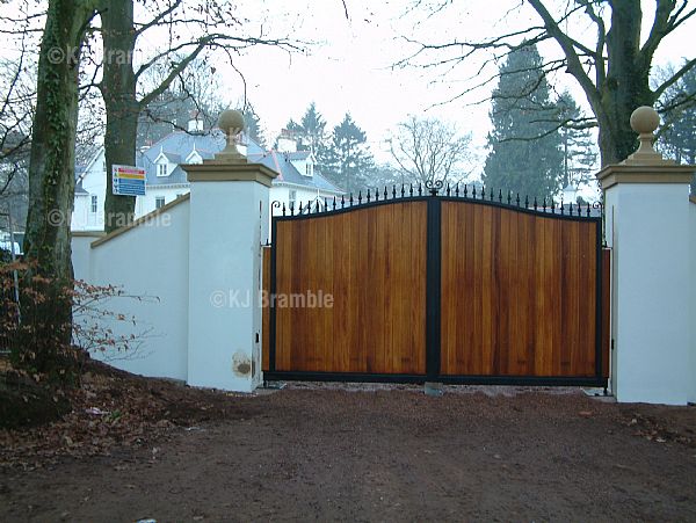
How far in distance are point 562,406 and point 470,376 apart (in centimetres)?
99

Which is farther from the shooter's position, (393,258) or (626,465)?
(393,258)

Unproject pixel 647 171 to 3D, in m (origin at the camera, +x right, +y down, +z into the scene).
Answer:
(3.11, -0.94, 6.55)

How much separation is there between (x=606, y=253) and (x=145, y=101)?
9077 mm

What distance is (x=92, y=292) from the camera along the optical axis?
6117mm

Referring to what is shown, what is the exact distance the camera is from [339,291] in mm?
7070

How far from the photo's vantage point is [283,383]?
734 centimetres

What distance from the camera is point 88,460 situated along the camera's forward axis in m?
4.55

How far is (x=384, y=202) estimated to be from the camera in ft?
22.9

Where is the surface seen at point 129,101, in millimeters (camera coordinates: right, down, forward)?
(-4048, -2964, 11695)

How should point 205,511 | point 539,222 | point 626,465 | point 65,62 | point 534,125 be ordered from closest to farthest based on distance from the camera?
point 205,511 → point 626,465 → point 65,62 → point 539,222 → point 534,125

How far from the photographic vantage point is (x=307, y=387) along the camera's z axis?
23.6 ft

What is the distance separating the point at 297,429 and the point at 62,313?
2.38 meters

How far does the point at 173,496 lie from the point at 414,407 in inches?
118

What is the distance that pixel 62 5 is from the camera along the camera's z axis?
5793 millimetres

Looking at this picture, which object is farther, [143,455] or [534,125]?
[534,125]

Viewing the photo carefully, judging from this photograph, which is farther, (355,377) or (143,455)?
(355,377)

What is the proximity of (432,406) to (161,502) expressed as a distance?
324 cm

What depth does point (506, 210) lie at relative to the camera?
274 inches

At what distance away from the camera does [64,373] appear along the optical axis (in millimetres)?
5680

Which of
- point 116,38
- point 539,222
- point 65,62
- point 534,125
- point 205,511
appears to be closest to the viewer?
point 205,511

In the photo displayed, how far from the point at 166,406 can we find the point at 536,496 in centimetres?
355

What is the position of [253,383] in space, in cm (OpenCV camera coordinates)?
(-104, 134, 695)
